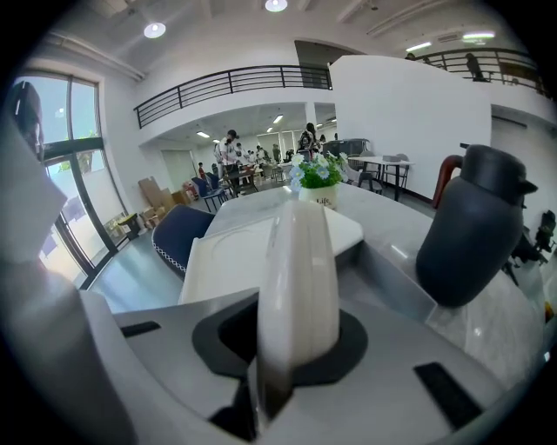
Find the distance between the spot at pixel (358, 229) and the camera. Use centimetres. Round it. 18
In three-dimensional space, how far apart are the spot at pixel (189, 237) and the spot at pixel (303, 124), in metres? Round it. 5.54
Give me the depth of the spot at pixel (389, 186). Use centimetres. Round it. 263
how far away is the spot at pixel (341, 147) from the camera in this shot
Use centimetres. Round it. 289
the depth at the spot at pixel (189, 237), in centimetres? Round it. 36
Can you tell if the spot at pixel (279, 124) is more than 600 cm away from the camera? No
